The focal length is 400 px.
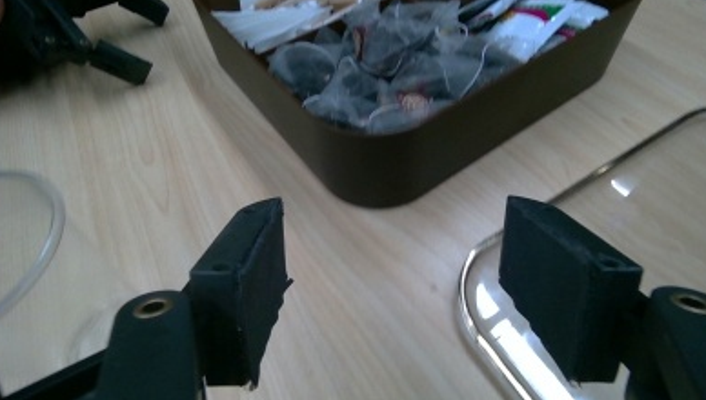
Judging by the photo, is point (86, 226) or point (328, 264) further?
point (86, 226)

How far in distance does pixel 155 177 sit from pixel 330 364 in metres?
0.18

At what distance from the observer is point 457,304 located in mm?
201

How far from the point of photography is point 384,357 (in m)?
0.19

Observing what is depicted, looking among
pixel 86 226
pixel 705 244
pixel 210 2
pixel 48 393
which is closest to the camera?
pixel 48 393

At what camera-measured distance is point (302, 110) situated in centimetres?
20.4

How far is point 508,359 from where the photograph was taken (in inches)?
7.19

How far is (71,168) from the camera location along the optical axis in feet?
0.93

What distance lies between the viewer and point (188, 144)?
0.29m

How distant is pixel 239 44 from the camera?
9.68 inches

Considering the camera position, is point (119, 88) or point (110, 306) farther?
point (119, 88)

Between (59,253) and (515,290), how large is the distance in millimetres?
262

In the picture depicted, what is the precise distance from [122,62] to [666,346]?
0.37 metres

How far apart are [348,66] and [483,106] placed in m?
0.09

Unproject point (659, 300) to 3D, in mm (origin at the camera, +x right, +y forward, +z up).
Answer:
(50, 63, -17)

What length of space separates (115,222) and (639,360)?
0.27 metres

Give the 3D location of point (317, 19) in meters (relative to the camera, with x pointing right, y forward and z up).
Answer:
(-0.025, 0.276, 0.127)

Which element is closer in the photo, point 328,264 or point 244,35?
point 328,264

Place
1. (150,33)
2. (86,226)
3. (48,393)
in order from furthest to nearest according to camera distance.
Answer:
(150,33)
(86,226)
(48,393)

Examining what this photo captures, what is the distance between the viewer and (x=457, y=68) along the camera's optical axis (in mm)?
228

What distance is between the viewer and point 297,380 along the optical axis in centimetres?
18.6

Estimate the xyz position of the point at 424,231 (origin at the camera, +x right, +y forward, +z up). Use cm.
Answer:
(4.2, 22.8, -1.8)

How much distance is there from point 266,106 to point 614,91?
0.25 meters
